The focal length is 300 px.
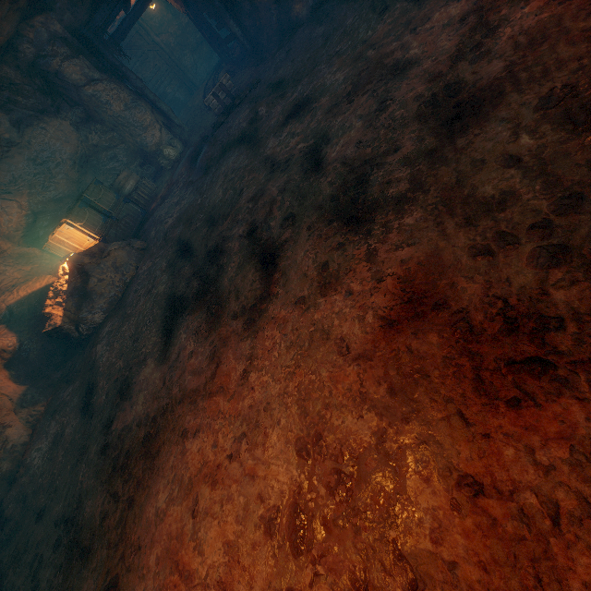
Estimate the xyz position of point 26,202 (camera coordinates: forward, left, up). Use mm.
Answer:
(10078, 9181, 3165)

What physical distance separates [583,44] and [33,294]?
1276 centimetres

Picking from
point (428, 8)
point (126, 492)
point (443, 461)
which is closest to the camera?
point (443, 461)

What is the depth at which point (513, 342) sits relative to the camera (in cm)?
186

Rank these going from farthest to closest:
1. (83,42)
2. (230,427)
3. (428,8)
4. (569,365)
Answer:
(83,42) > (428,8) > (230,427) > (569,365)

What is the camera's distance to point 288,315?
11.2 feet

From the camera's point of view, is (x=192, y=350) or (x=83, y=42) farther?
(x=83, y=42)

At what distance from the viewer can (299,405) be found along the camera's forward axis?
8.98 feet

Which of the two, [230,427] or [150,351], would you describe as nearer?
[230,427]

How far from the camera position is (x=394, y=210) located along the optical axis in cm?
313

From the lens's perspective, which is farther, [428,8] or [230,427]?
[428,8]

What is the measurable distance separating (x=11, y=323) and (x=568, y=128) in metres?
12.6

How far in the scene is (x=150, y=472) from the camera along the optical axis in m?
3.68

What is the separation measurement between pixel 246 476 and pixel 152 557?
1.42 m

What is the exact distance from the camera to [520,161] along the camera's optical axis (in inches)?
95.6

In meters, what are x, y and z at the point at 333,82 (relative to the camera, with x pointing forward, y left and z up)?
(5.75, -0.75, 4.14)

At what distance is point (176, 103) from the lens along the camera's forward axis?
18969mm

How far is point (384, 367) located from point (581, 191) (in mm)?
1818

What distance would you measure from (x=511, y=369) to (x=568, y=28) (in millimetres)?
3485

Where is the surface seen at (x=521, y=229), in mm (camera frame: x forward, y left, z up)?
(2135, -1631, 477)

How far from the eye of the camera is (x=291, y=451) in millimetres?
2562

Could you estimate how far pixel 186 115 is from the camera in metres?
16.6

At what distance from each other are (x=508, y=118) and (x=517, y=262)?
161 cm
